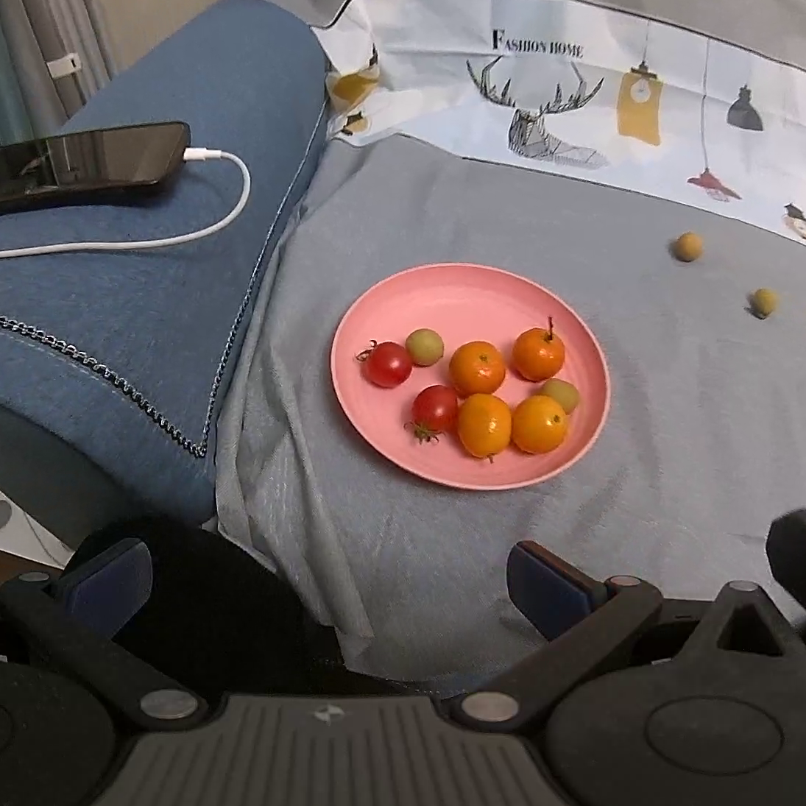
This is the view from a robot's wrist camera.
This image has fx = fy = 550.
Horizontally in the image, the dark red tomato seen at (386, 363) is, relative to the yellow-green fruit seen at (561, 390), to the left.
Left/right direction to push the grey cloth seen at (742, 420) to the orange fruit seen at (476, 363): left.
